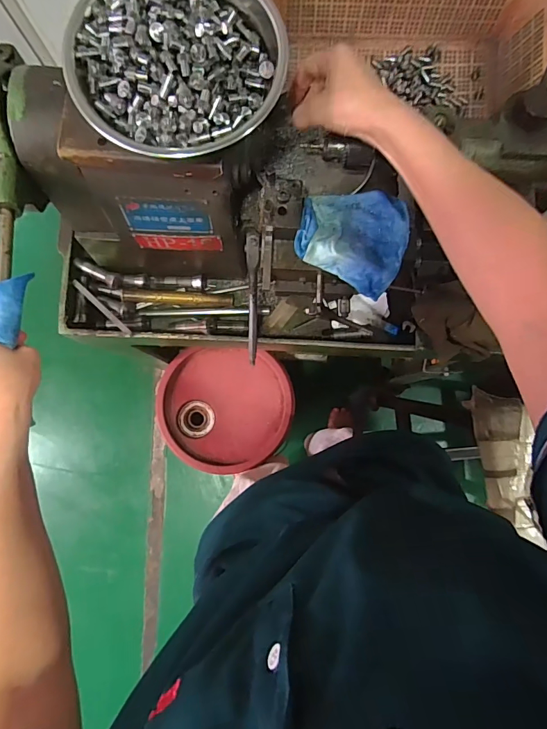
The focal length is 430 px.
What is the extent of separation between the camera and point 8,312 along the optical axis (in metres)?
0.404

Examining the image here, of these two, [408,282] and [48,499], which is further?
[48,499]

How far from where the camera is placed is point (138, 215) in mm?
490

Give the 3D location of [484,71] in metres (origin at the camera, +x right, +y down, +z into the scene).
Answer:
(0.323, -0.447, 0.653)

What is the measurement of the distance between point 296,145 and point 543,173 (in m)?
0.268

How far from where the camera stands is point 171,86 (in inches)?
12.72

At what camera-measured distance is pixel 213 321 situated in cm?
63.8

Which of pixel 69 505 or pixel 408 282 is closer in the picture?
pixel 408 282

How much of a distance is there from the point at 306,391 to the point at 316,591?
1140 millimetres

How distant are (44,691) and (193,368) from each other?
0.698 metres

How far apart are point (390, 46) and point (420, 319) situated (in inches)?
17.28

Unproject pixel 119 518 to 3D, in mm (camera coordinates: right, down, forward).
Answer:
(-469, 469, 1300)

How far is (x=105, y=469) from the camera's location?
50.83 inches

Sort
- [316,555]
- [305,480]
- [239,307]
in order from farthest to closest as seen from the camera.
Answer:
[239,307] > [305,480] > [316,555]

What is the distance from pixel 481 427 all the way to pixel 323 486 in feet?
1.245

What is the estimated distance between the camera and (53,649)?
1.008ft

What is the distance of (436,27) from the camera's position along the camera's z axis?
2.116 feet

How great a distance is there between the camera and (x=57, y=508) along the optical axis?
1283 mm

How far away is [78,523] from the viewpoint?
1.277 meters

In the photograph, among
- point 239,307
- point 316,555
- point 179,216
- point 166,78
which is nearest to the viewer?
point 316,555

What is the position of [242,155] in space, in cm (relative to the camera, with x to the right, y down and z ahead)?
(-3.1, -20.6, 42.3)

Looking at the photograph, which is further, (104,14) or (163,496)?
(163,496)

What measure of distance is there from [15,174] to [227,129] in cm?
23.9
